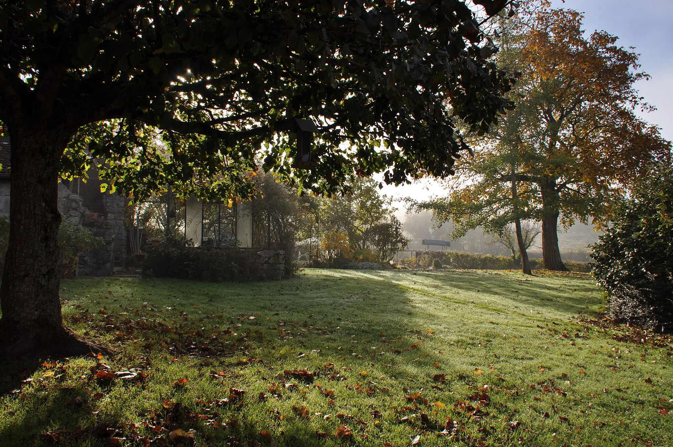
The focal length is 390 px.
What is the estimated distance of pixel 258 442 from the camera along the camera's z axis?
2.83 metres

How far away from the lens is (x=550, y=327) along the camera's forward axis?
8.08 m

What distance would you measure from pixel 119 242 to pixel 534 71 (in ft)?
66.9

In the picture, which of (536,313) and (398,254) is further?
(398,254)

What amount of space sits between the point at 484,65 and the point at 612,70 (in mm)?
17996

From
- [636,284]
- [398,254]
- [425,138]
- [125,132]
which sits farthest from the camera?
[398,254]

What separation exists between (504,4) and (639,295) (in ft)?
27.1

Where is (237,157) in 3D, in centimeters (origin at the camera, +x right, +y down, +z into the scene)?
(-174, -116, 685)

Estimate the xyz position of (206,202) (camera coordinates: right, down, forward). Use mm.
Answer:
(-4962, -807, 14859)

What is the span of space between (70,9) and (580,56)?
64.6 ft

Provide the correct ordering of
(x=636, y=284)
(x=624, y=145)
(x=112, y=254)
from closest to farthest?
(x=636, y=284), (x=112, y=254), (x=624, y=145)

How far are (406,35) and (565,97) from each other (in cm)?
2127

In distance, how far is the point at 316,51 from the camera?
304 centimetres

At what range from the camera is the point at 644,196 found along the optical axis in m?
9.27

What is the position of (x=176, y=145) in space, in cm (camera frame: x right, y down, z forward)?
(-238, -116, 581)

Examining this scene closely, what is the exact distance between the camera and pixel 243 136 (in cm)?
487

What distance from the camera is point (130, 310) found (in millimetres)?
7168

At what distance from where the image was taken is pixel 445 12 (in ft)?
8.30

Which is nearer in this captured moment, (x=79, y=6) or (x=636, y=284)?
(x=79, y=6)

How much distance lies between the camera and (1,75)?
144 inches

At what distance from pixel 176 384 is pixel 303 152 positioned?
9.43ft

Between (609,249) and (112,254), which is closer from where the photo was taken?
(609,249)

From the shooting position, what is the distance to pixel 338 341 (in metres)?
5.92
